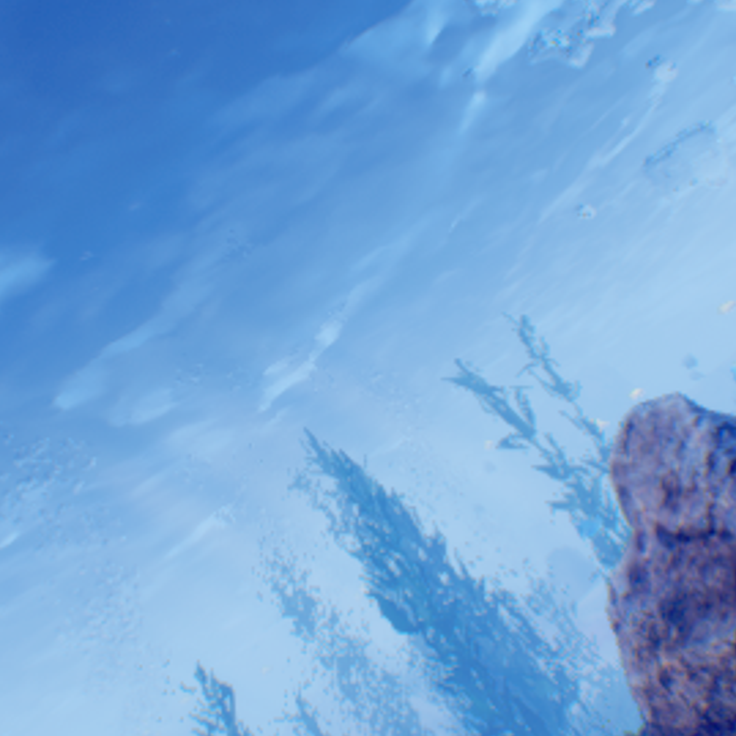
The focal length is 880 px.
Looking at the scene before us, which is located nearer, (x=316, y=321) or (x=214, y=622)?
(x=316, y=321)

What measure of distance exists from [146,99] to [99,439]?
38.1ft

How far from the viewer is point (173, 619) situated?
163ft

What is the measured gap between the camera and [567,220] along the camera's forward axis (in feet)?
102

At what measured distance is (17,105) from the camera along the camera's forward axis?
1107 cm

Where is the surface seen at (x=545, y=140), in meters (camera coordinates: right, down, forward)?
(4.66, -6.16, 23.59)

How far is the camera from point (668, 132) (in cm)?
2971

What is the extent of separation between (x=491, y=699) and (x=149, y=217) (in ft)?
31.1

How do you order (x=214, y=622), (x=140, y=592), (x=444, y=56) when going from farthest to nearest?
(x=214, y=622)
(x=140, y=592)
(x=444, y=56)

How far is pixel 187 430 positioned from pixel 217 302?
6943 millimetres

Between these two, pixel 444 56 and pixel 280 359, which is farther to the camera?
pixel 280 359

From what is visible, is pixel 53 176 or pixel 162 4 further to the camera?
pixel 53 176

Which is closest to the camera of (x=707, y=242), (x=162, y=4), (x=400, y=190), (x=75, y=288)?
(x=162, y=4)

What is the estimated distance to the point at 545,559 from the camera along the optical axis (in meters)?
32.9

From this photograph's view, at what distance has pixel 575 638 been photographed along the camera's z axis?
20693 millimetres

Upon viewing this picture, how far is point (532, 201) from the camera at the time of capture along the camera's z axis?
27025 mm

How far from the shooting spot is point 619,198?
32793 mm

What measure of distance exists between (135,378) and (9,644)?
60.2ft

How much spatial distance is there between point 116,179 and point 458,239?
13.9 m

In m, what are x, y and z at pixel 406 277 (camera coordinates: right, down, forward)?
(1.03, -2.75, 25.88)

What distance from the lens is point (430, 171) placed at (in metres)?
20.7

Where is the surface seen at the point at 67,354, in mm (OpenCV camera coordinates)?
(-6161, -323, 17337)

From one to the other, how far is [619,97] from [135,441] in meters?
16.3
